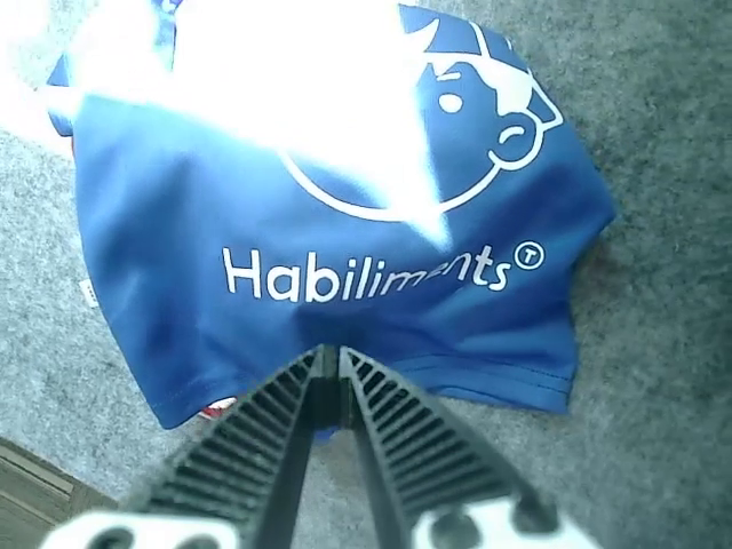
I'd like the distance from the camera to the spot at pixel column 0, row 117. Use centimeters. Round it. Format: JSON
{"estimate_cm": 33}
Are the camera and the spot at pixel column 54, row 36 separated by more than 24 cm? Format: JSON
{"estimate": true}
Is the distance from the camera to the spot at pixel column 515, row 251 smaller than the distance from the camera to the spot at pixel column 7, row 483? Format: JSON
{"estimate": true}
